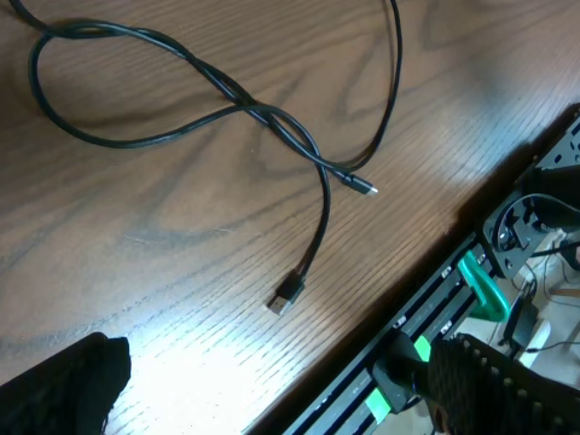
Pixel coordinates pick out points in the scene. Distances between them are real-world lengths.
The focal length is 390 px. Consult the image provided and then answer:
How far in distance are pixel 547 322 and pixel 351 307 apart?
190.5 centimetres

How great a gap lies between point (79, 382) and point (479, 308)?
391mm

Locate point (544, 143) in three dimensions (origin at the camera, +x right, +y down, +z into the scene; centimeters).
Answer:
(31.3, -9.1, 48.5)

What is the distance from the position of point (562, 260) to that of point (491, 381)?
7.630 feet

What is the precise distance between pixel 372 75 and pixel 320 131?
8.3cm

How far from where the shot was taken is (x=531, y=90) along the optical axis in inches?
18.93

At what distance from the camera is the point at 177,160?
273 millimetres

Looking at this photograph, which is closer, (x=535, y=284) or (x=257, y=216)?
(x=257, y=216)

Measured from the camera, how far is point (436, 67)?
0.404m

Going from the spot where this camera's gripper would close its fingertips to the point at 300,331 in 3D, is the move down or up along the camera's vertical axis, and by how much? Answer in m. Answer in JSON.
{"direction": "down", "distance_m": 0.056}

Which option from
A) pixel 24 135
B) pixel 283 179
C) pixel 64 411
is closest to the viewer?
pixel 64 411

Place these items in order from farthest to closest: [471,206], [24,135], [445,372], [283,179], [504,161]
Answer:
[504,161]
[471,206]
[283,179]
[24,135]
[445,372]

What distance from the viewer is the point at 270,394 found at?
0.965ft

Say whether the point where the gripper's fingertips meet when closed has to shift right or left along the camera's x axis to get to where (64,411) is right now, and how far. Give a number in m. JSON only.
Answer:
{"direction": "left", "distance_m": 0.042}

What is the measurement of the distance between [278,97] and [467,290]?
250mm

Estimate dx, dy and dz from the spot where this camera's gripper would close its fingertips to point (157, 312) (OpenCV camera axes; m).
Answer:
(-0.086, 0.030, 0.165)

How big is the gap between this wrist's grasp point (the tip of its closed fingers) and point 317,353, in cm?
23.4

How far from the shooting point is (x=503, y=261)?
391 millimetres

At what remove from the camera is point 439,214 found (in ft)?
1.284

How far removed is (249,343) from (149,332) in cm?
7.3

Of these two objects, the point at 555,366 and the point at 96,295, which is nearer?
the point at 96,295

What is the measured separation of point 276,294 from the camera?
11.89 inches

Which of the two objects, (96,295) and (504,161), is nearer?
(96,295)

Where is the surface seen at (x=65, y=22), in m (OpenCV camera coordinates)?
(-0.143, -0.125, 0.245)

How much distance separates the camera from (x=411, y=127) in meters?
0.381

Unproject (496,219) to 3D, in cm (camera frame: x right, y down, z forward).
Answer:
(20.2, 0.2, 38.8)

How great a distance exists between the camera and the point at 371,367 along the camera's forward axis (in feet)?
1.025
